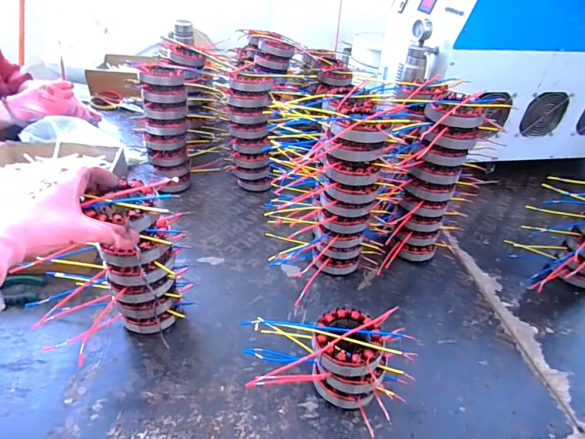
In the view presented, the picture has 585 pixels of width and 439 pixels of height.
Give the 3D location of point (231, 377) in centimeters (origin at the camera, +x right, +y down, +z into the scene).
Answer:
(-8.1, 21.2, 49.8)

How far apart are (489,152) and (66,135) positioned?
3.296 ft

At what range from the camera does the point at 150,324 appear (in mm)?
529

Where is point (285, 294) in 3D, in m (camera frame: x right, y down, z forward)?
(-0.012, 0.127, 0.625)

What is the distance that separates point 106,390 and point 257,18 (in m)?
1.769

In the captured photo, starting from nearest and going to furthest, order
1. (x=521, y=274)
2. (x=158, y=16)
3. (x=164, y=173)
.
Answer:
(x=521, y=274), (x=164, y=173), (x=158, y=16)

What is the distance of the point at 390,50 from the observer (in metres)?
1.050

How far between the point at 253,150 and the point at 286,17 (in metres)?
1.227

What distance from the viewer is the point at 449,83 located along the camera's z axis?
67.2 cm

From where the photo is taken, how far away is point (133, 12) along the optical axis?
1.787 m

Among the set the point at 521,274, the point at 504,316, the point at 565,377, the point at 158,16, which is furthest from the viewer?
the point at 158,16

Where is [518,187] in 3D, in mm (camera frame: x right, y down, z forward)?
(593, -84, 973)

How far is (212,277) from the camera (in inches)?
25.28

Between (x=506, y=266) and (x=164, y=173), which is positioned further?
(x=164, y=173)

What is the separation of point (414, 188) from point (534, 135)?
53.0 centimetres

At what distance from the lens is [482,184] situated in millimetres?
978

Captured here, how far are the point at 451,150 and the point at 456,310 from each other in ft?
0.857

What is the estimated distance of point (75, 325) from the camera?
1.764ft

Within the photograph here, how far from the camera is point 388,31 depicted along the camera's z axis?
104.0cm

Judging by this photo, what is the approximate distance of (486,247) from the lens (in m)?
0.755

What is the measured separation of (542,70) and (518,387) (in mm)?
701

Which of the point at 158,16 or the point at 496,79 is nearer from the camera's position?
the point at 496,79

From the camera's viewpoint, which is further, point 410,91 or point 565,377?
point 410,91
